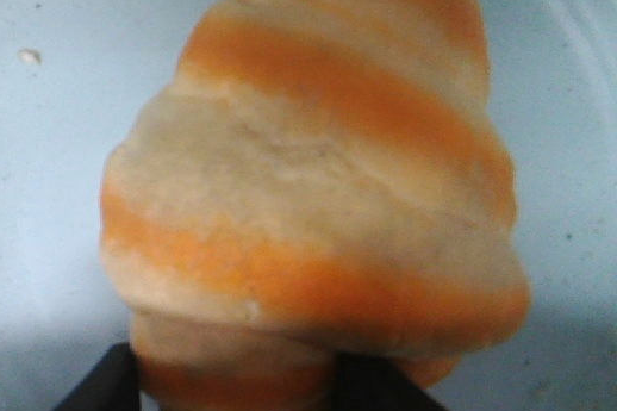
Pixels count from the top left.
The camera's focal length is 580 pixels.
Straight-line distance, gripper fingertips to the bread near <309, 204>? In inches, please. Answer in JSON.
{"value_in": 1.8}
